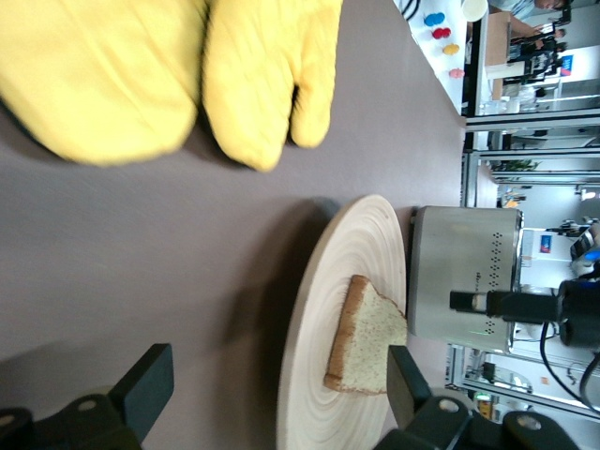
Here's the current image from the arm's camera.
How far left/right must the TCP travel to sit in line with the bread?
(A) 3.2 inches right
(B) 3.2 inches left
A
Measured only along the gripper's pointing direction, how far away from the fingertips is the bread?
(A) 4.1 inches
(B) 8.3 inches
B
